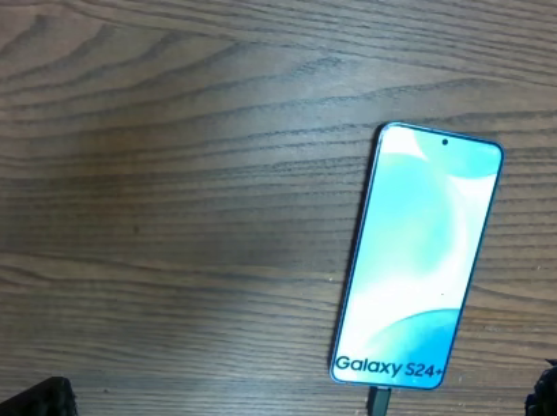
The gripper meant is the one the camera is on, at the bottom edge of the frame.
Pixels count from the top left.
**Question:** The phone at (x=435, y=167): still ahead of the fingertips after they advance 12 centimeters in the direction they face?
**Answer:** Yes.

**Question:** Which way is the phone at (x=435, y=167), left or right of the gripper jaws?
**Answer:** right

